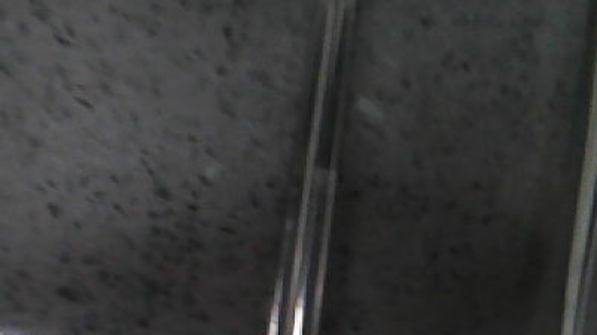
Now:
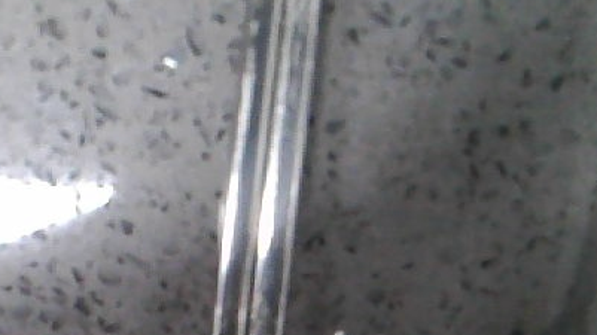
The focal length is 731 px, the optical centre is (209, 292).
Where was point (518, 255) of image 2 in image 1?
[468, 331]
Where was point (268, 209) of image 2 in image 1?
[299, 302]
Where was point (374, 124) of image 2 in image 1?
[369, 245]
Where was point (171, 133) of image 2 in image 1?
[234, 253]
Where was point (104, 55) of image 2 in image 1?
[192, 204]
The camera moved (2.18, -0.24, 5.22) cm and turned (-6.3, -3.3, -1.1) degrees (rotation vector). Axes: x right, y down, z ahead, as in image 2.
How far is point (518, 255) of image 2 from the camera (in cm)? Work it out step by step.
Match in image 1: (468, 331)
Lens distortion: small
Corrected for the turn = (468, 331) rotated by (6.3, 3.3, 1.1) degrees = (516, 256)
Parallax in x = 516 − 518 = -2 px, too small to triangulate
Depth by eye ≈ 12.2 cm
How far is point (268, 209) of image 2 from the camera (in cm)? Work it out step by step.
Match in image 1: (299, 302)
Lens distortion: small
Corrected for the turn = (299, 302) rotated by (6.3, 3.3, 1.1) degrees = (343, 223)
Parallax in x = 343 − 268 = 75 px
Pixels from centre = 343 − 209 = 134 px
Depth = (focal length × move right − pixels from centre × move ahead) / parallax = (731 × 2.18 − 134 × 5.22) / 75 = (1593.58 − 699.48) / 75 = 894.1 / 75 = 11.9 cm
